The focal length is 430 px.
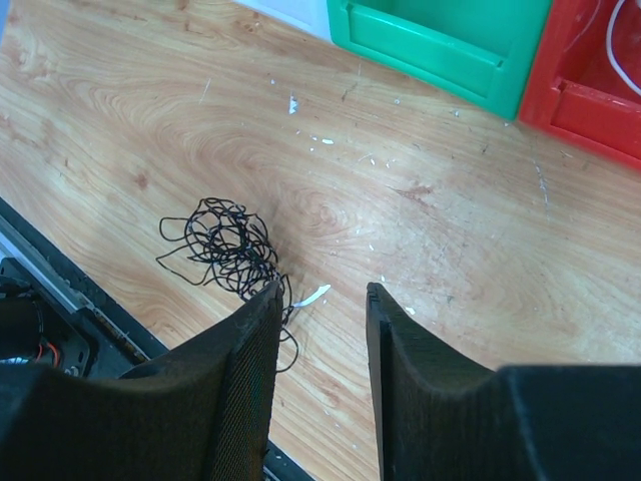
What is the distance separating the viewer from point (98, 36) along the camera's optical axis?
1.462ft

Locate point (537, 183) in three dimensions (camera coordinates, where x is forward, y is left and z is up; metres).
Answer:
(0.224, -0.116, 0.030)

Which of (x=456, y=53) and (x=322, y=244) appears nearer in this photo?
(x=456, y=53)

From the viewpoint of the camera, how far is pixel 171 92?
0.383 meters

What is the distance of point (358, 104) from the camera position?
28.3 cm

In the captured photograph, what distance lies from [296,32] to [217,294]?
8.13 inches

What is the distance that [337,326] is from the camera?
0.287m

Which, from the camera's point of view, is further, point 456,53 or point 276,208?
point 276,208

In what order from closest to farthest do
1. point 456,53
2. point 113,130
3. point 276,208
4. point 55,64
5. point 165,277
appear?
point 456,53, point 276,208, point 165,277, point 113,130, point 55,64

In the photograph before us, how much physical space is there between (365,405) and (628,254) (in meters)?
0.173

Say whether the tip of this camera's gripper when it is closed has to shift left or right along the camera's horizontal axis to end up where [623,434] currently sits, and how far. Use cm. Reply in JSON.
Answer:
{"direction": "right", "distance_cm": 2.0}

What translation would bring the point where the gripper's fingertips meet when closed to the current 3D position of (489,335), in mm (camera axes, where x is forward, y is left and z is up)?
(85, -92, -34)

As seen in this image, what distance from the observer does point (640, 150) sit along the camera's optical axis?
169 mm

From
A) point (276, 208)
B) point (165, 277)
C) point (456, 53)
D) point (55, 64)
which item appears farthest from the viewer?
point (55, 64)

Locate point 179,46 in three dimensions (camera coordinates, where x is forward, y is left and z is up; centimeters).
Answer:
(38.0, 12.2, 16.9)

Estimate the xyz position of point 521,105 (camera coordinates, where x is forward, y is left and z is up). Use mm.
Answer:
(194, -94, 63)

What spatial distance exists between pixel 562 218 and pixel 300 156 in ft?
0.567

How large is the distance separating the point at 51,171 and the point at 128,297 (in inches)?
7.56

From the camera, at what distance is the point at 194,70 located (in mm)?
369

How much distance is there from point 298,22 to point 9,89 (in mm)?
462

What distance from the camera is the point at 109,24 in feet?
1.432

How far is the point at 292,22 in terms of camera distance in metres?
0.274

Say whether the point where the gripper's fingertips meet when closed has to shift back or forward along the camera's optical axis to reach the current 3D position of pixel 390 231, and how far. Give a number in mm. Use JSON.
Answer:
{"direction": "forward", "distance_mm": 119}

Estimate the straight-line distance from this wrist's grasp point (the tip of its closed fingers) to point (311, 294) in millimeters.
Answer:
150

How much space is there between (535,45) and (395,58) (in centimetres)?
7.9

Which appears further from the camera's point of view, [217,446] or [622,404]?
[217,446]

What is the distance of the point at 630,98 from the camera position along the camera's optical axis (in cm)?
19.5
